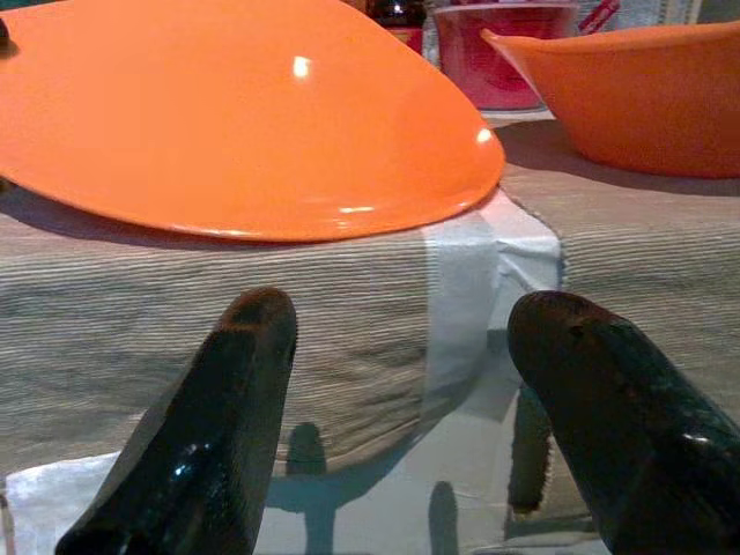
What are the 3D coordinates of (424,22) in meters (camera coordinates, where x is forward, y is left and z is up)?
(0.485, -0.055, 0.260)

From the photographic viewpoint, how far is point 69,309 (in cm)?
15.0

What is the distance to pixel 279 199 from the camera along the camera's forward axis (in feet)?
0.585

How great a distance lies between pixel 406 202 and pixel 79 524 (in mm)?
141

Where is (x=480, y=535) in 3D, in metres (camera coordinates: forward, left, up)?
(0.262, -0.061, -0.147)

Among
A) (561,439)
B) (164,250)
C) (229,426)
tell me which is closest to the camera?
(229,426)

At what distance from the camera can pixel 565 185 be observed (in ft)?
0.666

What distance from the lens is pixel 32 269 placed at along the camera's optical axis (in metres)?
0.146

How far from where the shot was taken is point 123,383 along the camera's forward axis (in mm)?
167

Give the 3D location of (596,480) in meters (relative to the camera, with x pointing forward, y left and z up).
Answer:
(0.073, -0.035, -0.032)

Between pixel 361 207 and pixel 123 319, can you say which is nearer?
pixel 123 319

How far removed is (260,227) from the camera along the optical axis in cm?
14.8

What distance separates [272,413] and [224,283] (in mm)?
77

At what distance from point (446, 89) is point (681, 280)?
13.8cm

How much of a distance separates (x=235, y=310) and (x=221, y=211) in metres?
0.083

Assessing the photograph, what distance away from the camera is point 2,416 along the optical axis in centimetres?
17.1

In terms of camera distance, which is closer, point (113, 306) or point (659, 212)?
point (113, 306)

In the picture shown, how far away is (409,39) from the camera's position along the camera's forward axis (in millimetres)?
475

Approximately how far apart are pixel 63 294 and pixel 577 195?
190 mm

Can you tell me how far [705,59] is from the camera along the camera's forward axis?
15.3cm

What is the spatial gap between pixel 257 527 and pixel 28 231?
0.473 feet

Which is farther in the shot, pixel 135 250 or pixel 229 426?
pixel 135 250

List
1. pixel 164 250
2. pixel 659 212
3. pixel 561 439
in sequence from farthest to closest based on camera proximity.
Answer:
pixel 659 212, pixel 164 250, pixel 561 439
